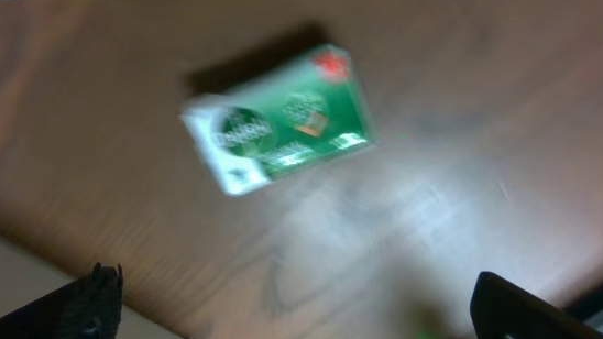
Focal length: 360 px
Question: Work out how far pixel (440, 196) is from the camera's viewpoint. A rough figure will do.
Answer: Approximately 24 centimetres.

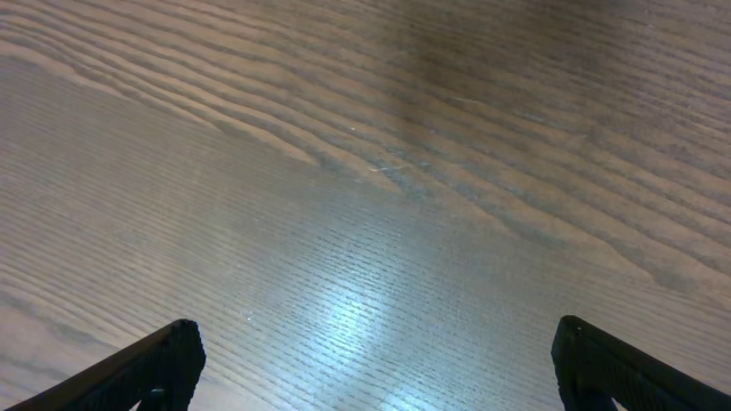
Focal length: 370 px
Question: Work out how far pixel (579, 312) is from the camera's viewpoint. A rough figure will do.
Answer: Approximately 23 centimetres.

